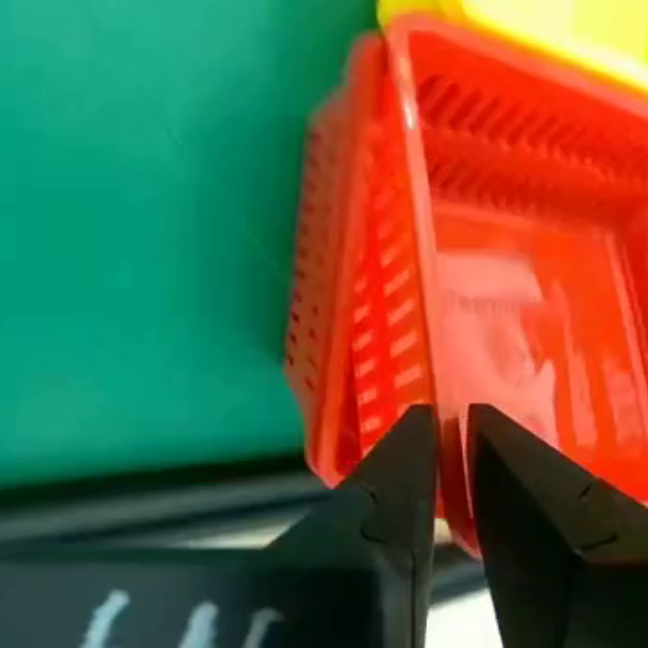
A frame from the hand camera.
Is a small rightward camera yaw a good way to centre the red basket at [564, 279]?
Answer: yes
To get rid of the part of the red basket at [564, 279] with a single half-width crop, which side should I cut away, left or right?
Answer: right
